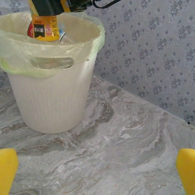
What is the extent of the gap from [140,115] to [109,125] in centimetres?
14.0

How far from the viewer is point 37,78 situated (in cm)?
34.8

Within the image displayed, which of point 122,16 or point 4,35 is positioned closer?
point 4,35

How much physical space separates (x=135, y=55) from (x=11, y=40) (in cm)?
55.1

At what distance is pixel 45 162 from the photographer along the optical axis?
42.8cm

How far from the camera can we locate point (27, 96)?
398 millimetres

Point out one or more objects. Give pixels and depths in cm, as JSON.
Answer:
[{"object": "bin", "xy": [52, 93], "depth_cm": 38.6}, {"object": "thin liner bag", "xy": [3, 61], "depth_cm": 32.2}, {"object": "orange bottle", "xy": [44, 25], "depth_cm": 34.8}]

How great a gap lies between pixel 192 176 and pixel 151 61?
66.8cm

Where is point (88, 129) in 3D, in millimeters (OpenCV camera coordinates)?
(-31, 107, 540)

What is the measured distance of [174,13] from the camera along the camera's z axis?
56.7 centimetres

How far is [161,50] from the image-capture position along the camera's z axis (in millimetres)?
647

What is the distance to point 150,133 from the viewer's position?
0.564 m

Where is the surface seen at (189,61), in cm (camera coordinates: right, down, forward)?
(34.9, -13.5, 60.8)

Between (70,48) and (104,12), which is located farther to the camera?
(104,12)

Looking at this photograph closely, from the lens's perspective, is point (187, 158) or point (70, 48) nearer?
point (187, 158)

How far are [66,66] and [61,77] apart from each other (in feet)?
0.101

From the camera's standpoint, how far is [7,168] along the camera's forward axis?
0.275ft

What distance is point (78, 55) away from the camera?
0.344 metres
